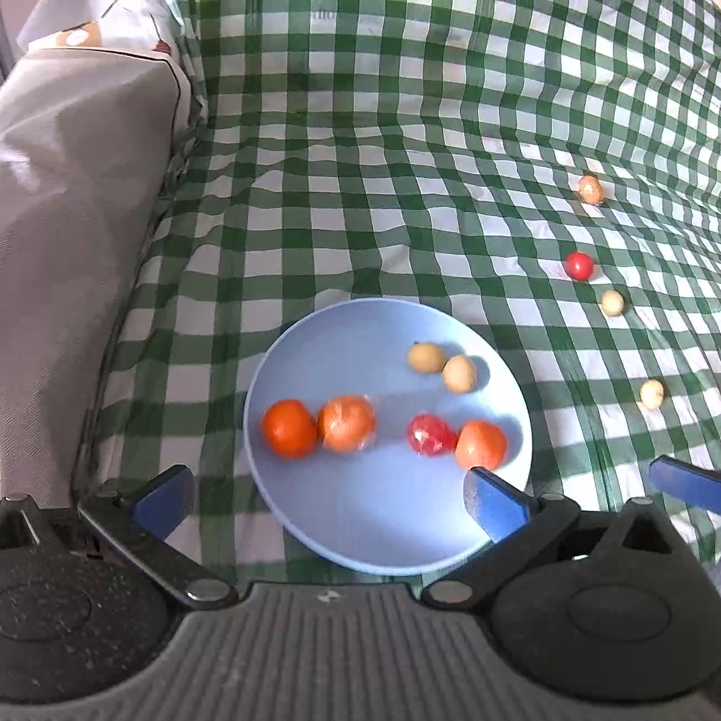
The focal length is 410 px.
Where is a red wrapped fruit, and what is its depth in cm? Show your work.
Pixel: (431, 435)
Edge pixels: (419, 453), (442, 420)
Span in pixels = √((442 - 419)² + (453 - 420)²) = 40 px
Physical span ≈ 2.6 cm
Depth = focal length × physical span / span in pixels = 410 × 2.6 / 40 = 26.6 cm
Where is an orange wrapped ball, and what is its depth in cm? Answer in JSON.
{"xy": [590, 188], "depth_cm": 43.5}
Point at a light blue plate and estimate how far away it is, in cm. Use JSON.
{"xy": [371, 516], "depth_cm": 24.9}
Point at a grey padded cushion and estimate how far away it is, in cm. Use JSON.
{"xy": [38, 222], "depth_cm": 19.3}
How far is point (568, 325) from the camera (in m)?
0.35
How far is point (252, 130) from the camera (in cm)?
45.2
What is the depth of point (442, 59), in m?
0.42
